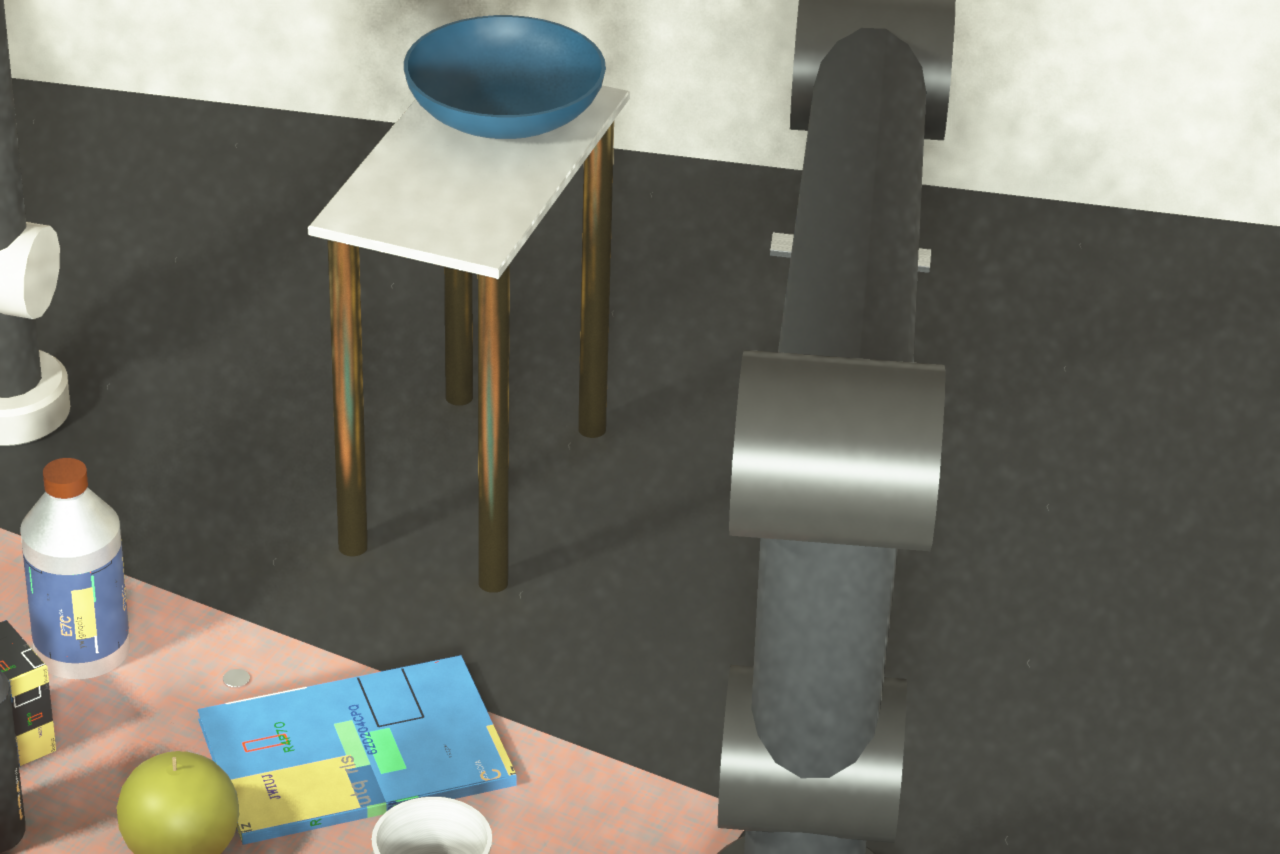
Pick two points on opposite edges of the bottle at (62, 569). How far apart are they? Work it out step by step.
Real size ≈ 6.7 cm
Opposite edges: (25, 573), (122, 563)
Apparent size = √((122 − 25)² + (573 − 563)²) = 98 px
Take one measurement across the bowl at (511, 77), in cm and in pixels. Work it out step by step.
Real size ≈ 14.5 cm
Opposite edges: (405, 77), (603, 77)
Apparent size = 603 − 405 = 198 px
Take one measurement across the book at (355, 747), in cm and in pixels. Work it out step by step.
Real size ≈ 18.8 cm
Opposite edges: (228, 775), (489, 718)
Apparent size = √((489 − 228)² + (775 − 718)²) = 267 px
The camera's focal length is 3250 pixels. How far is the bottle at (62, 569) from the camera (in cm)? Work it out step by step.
Depth = focal length × real size / apparent size = 3250 × 6.7 / 98 = 222.2 cm
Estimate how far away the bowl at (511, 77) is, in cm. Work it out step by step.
Depth = focal length × real size / apparent size = 3250 × 14.5 / 198 = 238.0 cm
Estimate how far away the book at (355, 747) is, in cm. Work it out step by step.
Depth = focal length × real size / apparent size = 3250 × 18.8 / 267 = 228.8 cm
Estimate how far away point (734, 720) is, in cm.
201.0
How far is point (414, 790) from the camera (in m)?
2.23
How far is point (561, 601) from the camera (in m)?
2.42
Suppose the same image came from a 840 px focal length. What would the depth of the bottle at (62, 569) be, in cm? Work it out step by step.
Depth = focal length × real size / apparent size = 840 × 6.7 / 98 = 57.4 cm
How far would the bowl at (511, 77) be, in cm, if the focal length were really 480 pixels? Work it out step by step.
Depth = focal length × real size / apparent size = 480 × 14.5 / 198 = 35.2 cm
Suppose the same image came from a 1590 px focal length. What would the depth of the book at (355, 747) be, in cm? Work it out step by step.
Depth = focal length × real size / apparent size = 1590 × 18.8 / 267 = 112.0 cm
